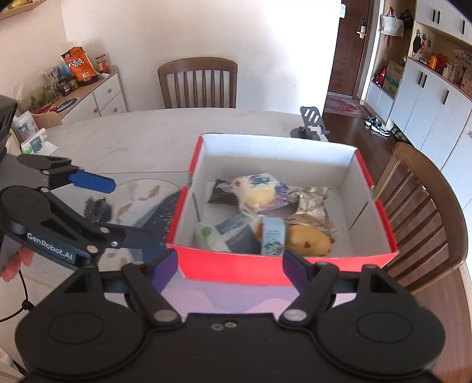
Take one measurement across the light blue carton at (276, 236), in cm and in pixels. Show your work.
Real span: about 3.1 cm
Endpoints: (261, 236), (285, 237)
Apparent span = sqrt((285 - 261)^2 + (237 - 236)^2) = 24 px
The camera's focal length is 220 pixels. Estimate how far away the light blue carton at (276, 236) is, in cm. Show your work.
Depth = focal length * real span / apparent span = 220 * 3.1 / 24 = 28.4 cm
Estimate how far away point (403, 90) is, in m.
1.414
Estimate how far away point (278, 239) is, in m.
0.273
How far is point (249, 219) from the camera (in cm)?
30.1
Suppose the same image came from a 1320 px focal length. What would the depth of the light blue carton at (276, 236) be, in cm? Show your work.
Depth = focal length * real span / apparent span = 1320 * 3.1 / 24 = 170.5 cm
